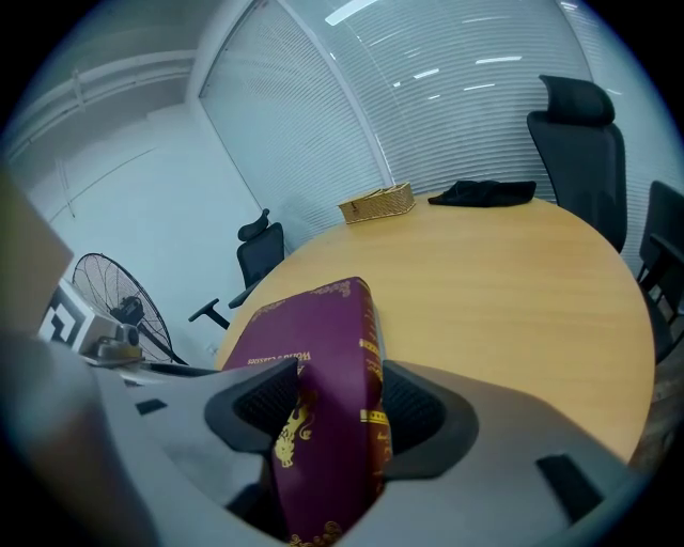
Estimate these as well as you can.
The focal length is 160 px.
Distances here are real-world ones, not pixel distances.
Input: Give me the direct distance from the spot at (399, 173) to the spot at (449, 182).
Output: approx. 22.6 cm
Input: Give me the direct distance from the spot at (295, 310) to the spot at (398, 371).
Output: approx. 9.9 cm
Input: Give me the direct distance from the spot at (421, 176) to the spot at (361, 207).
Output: approx. 32.3 cm
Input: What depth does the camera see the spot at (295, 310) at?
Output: approx. 14.1 cm
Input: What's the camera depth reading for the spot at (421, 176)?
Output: approx. 60.2 cm
